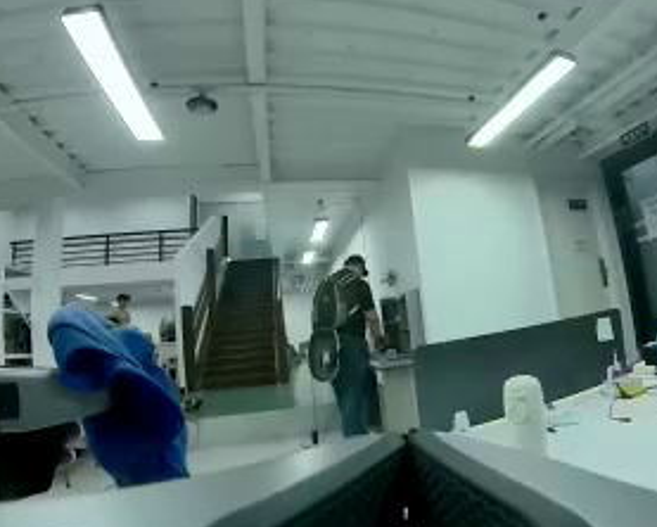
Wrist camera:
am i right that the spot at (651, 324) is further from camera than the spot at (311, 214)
No

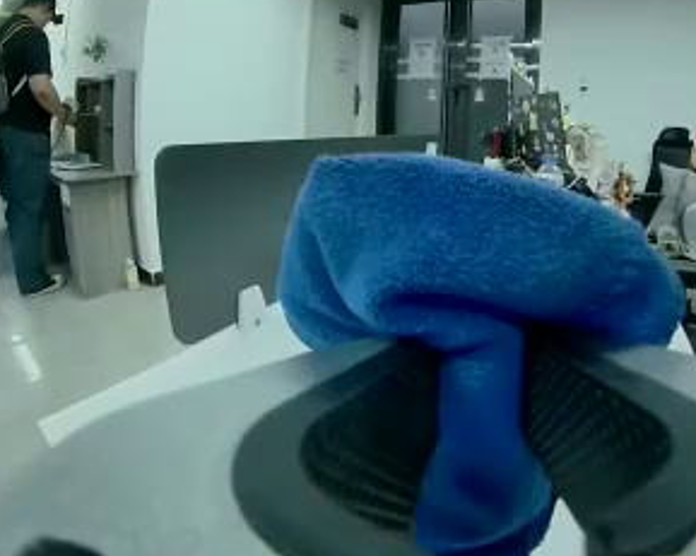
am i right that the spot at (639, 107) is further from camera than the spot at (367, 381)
Yes

